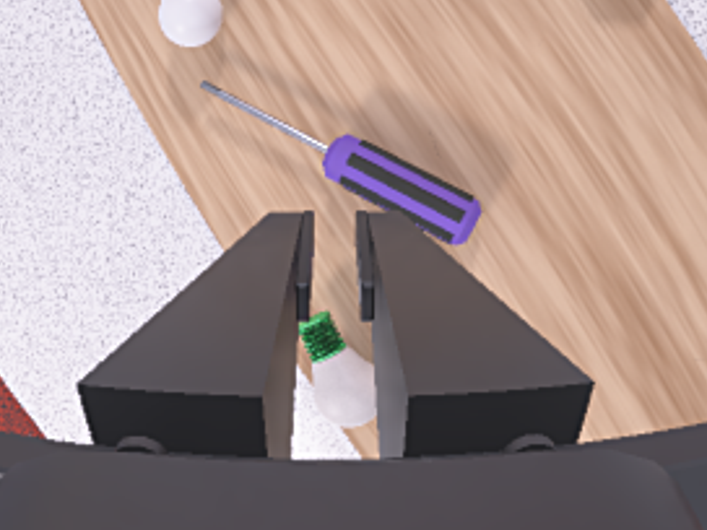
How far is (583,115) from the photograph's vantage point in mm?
228

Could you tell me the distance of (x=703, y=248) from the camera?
0.227m

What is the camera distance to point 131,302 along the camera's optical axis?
324 mm

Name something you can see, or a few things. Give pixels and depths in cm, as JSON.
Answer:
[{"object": "screwdriver", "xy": [383, 177], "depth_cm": 23.9}, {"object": "bulb", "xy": [339, 375], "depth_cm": 26.2}]

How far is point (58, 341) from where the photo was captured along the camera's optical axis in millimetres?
352

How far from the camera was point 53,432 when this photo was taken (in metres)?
0.377

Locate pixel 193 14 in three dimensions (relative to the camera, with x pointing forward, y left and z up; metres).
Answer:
(0.241, 0.066, 0.101)

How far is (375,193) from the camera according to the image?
0.796 feet

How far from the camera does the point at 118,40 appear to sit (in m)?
0.285

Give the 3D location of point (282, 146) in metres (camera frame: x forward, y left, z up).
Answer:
(0.271, 0.031, 0.051)

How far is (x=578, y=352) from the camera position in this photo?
0.254 meters
